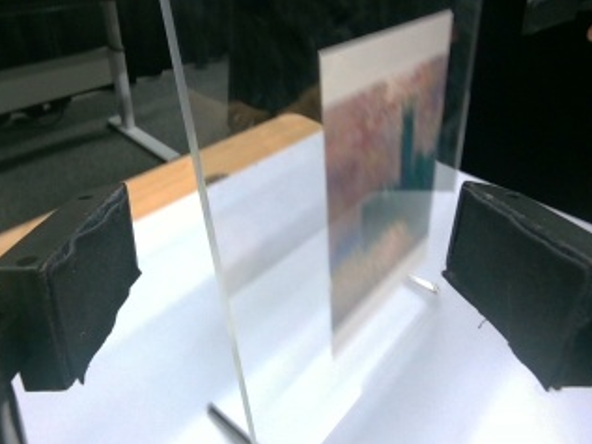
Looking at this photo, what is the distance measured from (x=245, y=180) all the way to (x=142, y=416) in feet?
0.705

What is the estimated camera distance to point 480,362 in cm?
34.9

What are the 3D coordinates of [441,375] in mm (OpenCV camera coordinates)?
(116, 124, 334)

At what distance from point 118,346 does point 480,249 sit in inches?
11.81

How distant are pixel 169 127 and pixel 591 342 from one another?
2082 mm

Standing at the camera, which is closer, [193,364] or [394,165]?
[394,165]

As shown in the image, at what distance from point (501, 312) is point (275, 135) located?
0.100 metres

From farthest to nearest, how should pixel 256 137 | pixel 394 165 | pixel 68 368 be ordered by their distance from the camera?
1. pixel 394 165
2. pixel 256 137
3. pixel 68 368

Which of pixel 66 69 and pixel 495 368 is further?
pixel 66 69

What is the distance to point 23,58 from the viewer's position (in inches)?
67.14

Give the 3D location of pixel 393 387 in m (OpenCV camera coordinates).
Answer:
(0.075, 0.128, 0.320)

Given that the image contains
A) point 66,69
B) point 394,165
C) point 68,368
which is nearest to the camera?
point 68,368

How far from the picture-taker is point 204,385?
0.982 feet

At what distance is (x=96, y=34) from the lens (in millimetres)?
1928

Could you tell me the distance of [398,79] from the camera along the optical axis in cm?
20.8

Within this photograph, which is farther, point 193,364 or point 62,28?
point 62,28

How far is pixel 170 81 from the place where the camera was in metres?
2.436

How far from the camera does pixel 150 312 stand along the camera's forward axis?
34.3cm

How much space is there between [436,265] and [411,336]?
0.103 m

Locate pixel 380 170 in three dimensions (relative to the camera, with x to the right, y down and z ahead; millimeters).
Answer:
(45, -28, 224)

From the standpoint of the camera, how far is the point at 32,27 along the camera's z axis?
1.680 m

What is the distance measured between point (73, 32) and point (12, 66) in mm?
330

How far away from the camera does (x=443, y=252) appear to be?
45.4 cm
